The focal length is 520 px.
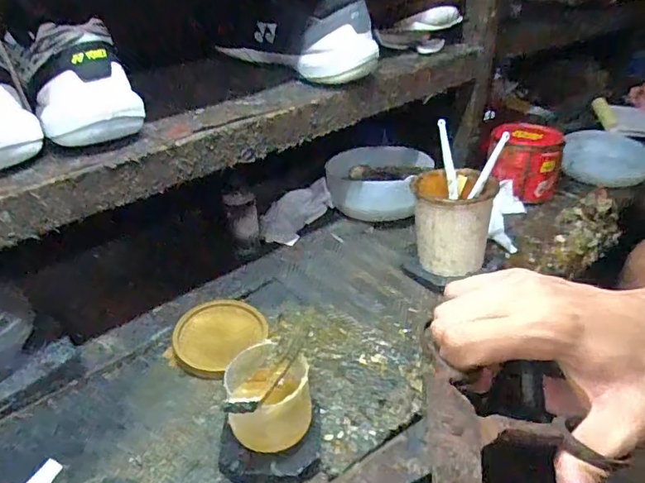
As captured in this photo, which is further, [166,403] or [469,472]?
[166,403]

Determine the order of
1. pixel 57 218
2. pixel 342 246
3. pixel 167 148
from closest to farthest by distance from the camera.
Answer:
pixel 57 218 < pixel 167 148 < pixel 342 246

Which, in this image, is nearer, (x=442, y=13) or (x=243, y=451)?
(x=243, y=451)

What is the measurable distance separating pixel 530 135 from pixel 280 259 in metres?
0.430

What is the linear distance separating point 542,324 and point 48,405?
43.2 cm

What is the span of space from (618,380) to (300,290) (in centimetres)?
38.8

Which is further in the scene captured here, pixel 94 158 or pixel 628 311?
pixel 94 158

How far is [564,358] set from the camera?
26.2 cm

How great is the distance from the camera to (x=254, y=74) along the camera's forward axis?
2.198 feet

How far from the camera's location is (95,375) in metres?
0.506

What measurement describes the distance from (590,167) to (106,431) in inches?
33.48

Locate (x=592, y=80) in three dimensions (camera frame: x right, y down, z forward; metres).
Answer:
(0.661, -0.394, 1.273)

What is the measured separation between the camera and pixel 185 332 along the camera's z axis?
54.4cm

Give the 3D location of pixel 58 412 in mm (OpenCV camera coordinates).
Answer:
(-238, 154, 468)

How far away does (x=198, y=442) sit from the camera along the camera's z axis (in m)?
0.445

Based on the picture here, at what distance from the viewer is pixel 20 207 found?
391mm

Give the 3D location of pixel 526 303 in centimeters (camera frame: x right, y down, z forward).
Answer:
(10.9, 3.3, 27.8)

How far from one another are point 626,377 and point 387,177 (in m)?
0.460

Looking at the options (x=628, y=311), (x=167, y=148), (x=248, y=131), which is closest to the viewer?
(x=628, y=311)

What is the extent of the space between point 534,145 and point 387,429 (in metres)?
0.500

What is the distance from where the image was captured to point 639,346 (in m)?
0.273

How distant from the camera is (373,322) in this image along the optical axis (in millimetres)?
564

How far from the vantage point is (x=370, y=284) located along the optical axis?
24.05 inches
